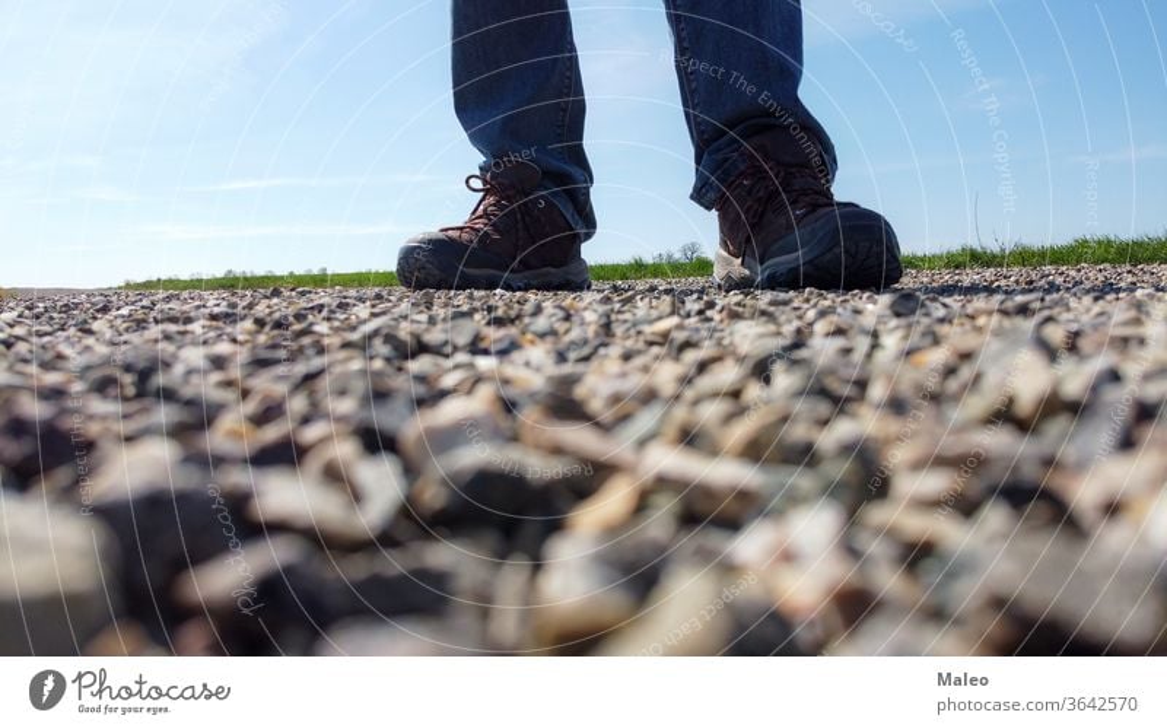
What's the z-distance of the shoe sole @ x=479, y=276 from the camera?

About 1.37 meters.

